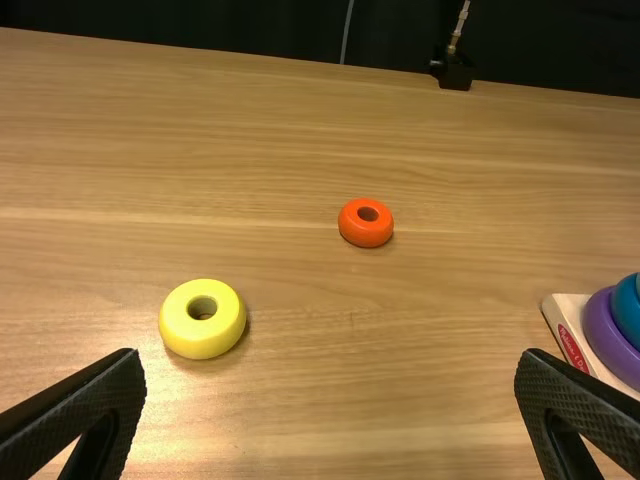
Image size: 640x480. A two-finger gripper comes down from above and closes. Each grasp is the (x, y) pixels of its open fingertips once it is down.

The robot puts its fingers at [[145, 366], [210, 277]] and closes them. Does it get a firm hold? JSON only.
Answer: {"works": true}

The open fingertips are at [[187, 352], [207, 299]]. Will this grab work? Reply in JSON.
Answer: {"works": false, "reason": "too_narrow"}

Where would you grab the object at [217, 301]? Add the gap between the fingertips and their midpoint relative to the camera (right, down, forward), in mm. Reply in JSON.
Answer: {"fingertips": [[140, 337], [263, 315]], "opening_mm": 70, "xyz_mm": [-70, 52, 230]}

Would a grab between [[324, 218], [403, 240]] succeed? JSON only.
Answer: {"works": true}

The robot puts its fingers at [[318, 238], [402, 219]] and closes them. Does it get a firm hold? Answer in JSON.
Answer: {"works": true}

